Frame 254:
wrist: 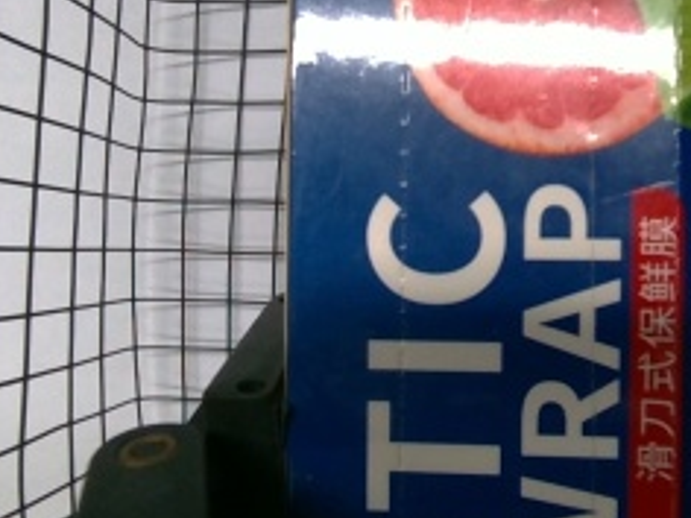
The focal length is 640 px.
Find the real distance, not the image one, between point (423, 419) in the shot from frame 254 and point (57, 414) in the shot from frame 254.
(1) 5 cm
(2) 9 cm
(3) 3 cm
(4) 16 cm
4

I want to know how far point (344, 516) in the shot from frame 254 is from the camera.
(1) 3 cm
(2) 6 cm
2

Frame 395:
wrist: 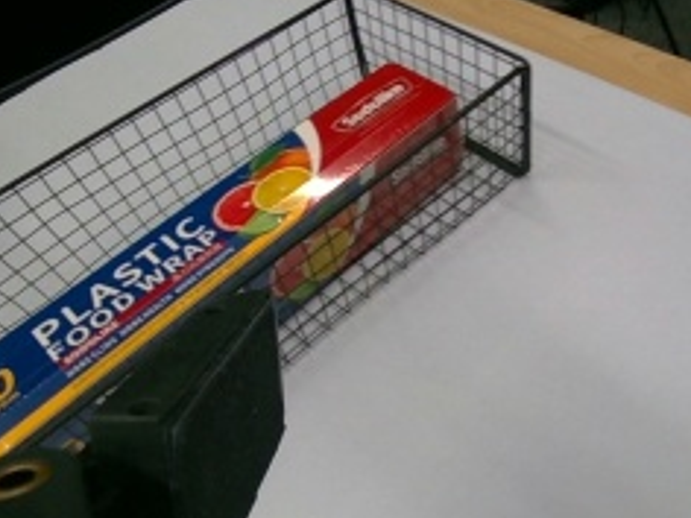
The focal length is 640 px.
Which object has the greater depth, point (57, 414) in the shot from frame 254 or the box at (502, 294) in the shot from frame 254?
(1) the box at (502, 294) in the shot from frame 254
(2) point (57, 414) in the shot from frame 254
2

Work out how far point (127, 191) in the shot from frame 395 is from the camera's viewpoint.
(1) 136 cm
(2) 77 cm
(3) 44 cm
3

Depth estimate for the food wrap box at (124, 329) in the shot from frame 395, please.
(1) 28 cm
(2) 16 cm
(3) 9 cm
1

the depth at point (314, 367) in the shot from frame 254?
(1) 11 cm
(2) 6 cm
2

